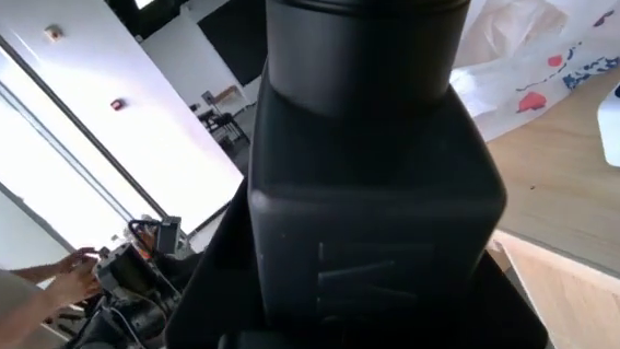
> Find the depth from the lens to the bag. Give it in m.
0.322
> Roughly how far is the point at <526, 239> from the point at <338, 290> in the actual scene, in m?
0.287
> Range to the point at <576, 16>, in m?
0.329
